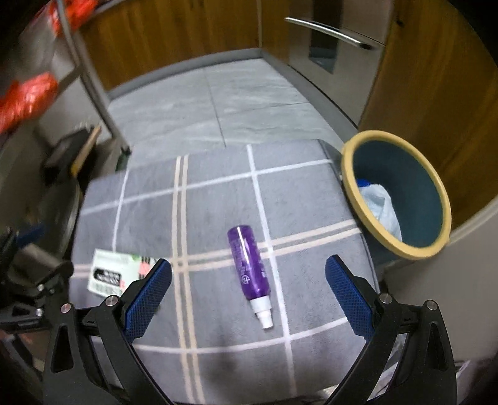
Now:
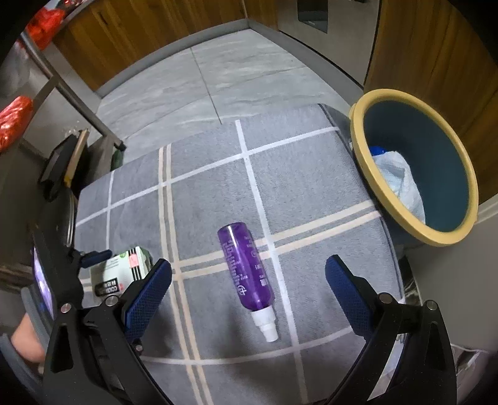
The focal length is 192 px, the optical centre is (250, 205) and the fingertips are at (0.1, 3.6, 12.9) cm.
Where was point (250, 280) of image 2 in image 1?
[252, 272]
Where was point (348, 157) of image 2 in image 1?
[337, 185]
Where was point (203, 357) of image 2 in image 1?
[199, 346]
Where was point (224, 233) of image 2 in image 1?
[233, 233]
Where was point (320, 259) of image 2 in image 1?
[310, 262]
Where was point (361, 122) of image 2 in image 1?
[351, 156]
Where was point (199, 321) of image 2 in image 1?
[199, 310]
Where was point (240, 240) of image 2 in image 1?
[246, 240]
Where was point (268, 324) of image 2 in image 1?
[265, 311]
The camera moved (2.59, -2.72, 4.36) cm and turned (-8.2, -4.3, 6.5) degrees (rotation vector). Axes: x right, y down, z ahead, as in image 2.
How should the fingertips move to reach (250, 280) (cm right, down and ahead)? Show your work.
In image 1: (252, 272)
Lens distortion: small
Without the rotation = (252, 272) rotated by (8.2, 4.3, -6.5) degrees = (272, 241)
Shift in y = 241 - 280 = -39 px
Pixels from centre = 241 - 205 = 36 px
Depth = (focal length × move down - pixels from centre × move ahead) / shift = (192 × (-2.72) - 36 × 4.36) / (-39) = (-522.24 - 156.96) / (-39) = -679.2 / (-39) = 17.4 cm
Right of the camera ≈ 0.0 cm
Down from the camera ≈ 7.2 cm
From the fingertips = (right, down, depth) - fingertips = (0.0, 7.2, 17.4) - (0.1, 3.6, 12.9) = (-0.1, 3.6, 4.5) cm
Between the fingers? no
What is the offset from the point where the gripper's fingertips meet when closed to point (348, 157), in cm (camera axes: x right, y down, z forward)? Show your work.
In image 1: (337, 185)
Lens distortion: too large to triangulate
Depth by eye ≈ 21.9 cm
Right of the camera ≈ 12.7 cm
Down from the camera ≈ -6.2 cm
From the fingertips = (right, down, depth) - fingertips = (12.7, -6.2, 21.9) - (0.1, 3.6, 12.9) = (12.6, -9.8, 9.0) cm
Between the fingers? no
